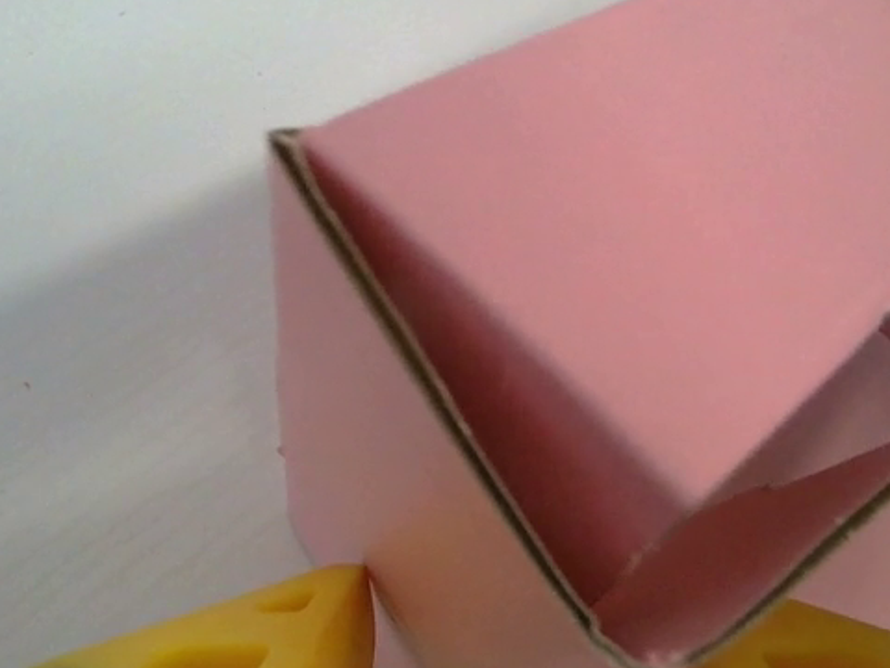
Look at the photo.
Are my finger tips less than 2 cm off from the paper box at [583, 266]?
no
